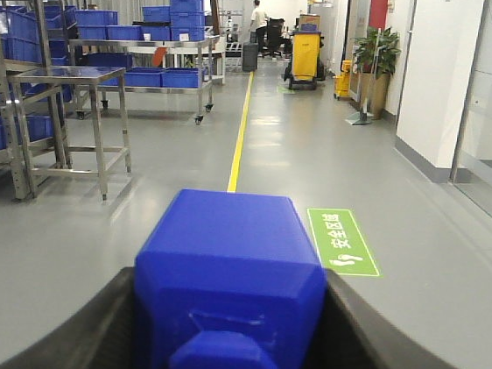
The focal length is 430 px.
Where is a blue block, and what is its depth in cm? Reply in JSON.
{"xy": [228, 262], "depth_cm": 12.7}
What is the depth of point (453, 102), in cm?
301.3
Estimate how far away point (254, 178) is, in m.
3.248
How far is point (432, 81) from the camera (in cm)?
329.0
